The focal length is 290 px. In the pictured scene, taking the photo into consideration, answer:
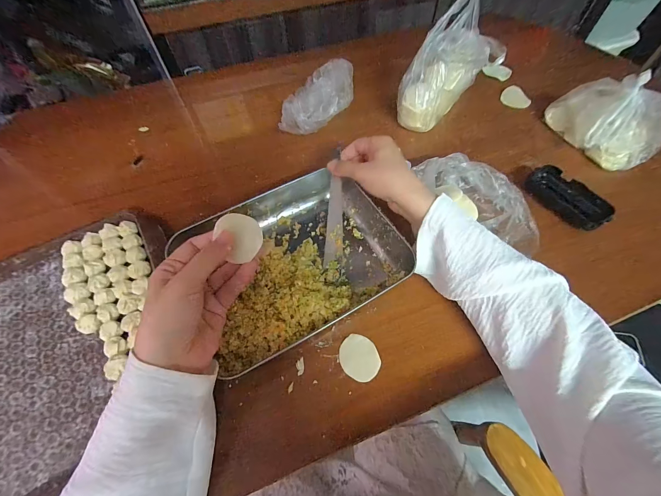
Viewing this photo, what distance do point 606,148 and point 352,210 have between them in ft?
1.360

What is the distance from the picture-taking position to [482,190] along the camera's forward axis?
41.5cm

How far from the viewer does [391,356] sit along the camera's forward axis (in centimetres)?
32.0

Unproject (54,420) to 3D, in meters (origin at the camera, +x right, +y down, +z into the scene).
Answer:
(-0.281, 0.175, 0.294)

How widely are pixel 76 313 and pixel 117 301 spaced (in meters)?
0.044

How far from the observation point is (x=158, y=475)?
0.732 feet

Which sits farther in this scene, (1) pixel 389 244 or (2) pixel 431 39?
(2) pixel 431 39

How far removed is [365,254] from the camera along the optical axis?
1.262 ft

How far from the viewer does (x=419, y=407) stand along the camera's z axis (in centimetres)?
29.6

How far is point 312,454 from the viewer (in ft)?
0.922

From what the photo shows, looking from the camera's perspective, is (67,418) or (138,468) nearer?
(138,468)

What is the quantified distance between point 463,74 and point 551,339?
41.7 centimetres

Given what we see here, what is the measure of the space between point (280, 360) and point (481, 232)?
25.2 centimetres

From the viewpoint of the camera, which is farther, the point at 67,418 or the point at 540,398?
the point at 67,418

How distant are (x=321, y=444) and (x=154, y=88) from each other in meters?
0.846

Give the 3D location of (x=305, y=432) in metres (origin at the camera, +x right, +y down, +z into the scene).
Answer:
(-0.025, 0.184, 0.288)

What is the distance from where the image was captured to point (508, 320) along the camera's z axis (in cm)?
28.1

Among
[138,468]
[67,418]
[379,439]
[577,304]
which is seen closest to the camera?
[138,468]

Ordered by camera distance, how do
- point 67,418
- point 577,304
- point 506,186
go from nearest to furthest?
point 577,304
point 67,418
point 506,186

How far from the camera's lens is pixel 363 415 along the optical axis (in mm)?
292

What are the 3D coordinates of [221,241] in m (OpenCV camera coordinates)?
(-0.099, -0.006, 0.263)

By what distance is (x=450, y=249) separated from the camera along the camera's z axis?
0.981 feet

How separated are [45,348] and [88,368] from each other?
0.061 m
